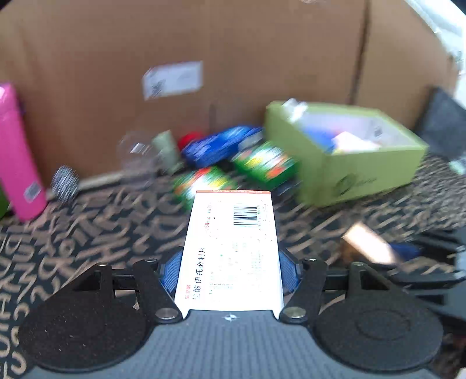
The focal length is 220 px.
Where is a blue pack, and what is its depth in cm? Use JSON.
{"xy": [203, 153], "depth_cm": 28.6}
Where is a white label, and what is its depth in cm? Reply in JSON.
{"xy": [180, 78], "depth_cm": 27.2}
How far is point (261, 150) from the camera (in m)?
0.290
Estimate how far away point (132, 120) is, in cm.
28.4
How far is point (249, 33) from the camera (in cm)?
26.0
